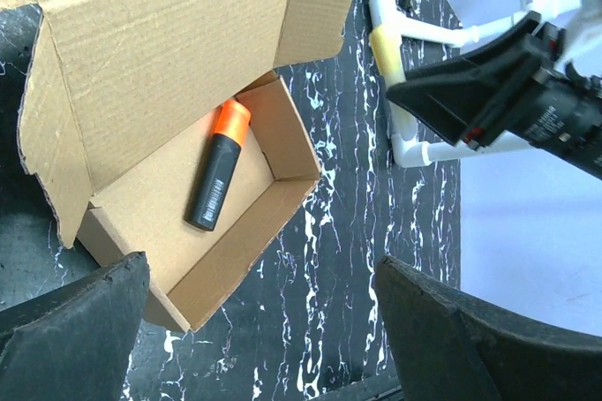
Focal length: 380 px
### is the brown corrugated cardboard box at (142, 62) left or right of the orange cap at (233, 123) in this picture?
Left

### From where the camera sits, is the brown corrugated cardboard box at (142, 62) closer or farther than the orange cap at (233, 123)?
Closer

